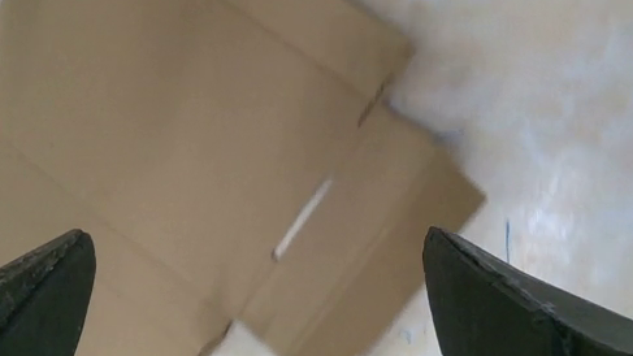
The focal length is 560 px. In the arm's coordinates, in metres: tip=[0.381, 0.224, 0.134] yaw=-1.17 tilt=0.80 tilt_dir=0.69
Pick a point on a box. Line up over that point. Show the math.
Box: pixel (164, 72)
Spot straight below the gripper: (332, 182)
Error right in the image ≈ -0.083 m
Error up in the image ≈ 0.050 m
Image right, in the arm's axes = (cos(yaw), sin(yaw)) = (cos(-1.17), sin(-1.17)) = (0.390, -0.921)
Image up, in the arm's axes = (-sin(yaw), cos(yaw)) = (0.921, 0.390)
Move = error right × image right + error up × image up = -0.083 × (0.390, -0.921) + 0.050 × (0.921, 0.390) = (0.014, 0.096) m
Target = tip + move = (0.381, 0.224) + (0.014, 0.096) = (0.395, 0.320) m
Length of the move = √(0.014² + 0.096²) = 0.097 m
Already lined up (within 0.02 m)? 0.097 ≥ 0.02, so no
